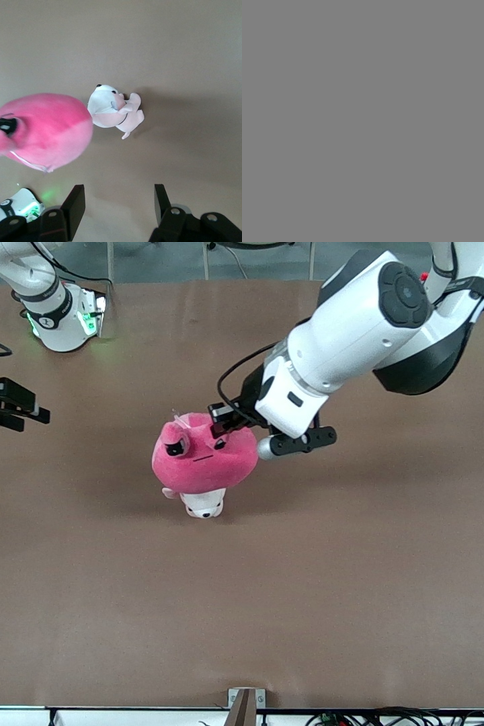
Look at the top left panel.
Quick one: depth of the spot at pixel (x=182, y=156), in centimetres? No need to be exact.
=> It's 58 centimetres away.
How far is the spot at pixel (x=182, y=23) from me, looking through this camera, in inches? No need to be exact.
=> Looks like 20 inches.
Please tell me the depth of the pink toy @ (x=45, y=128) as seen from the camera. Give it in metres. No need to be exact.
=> Approximately 0.32 metres.
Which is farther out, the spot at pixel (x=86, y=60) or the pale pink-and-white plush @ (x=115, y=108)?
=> the spot at pixel (x=86, y=60)
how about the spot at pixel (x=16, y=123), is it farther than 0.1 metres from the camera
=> yes
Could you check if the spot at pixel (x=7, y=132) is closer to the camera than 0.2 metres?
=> no
